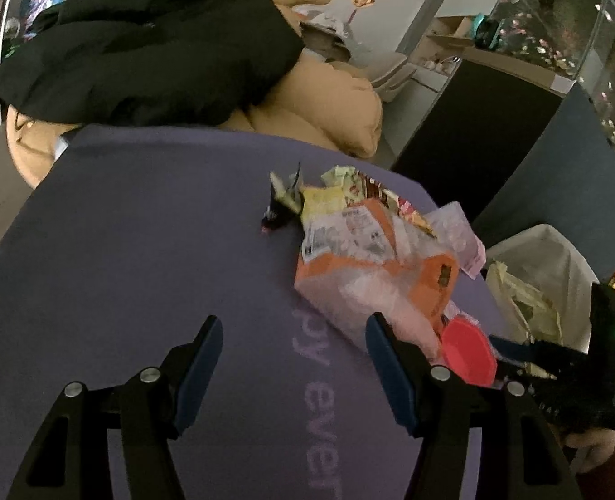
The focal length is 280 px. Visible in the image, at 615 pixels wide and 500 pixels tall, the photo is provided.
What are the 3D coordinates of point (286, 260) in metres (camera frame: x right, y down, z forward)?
(-0.017, 0.008, 0.221)

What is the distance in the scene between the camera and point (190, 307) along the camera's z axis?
6.36 inches

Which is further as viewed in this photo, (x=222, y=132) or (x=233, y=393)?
(x=222, y=132)

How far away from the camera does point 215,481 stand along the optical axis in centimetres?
9.6

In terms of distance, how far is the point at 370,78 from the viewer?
183.4 cm

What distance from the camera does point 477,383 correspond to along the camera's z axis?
0.177m

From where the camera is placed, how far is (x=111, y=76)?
226mm

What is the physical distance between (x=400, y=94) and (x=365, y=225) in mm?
2990

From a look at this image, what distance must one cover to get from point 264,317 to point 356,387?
0.077m

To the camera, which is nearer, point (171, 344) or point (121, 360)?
point (121, 360)

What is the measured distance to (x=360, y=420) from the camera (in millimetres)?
149

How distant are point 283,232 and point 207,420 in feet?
0.535

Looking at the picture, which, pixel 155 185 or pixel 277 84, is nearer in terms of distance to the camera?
pixel 155 185

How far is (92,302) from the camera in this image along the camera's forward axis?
0.132 meters

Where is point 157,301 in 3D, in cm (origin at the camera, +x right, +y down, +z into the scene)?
(-9.3, 3.2, 15.4)

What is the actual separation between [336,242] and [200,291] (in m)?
0.105

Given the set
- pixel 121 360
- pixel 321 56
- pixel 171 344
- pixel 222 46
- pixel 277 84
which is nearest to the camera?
pixel 121 360

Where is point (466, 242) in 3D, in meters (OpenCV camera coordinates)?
(0.192, -0.010, 0.297)

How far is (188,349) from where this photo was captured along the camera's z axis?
8.4 centimetres

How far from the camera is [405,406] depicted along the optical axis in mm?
69

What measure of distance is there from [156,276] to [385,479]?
199 mm

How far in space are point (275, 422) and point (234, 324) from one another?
6.6 cm

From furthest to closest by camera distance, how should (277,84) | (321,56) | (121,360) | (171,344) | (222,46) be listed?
(321,56), (277,84), (222,46), (171,344), (121,360)
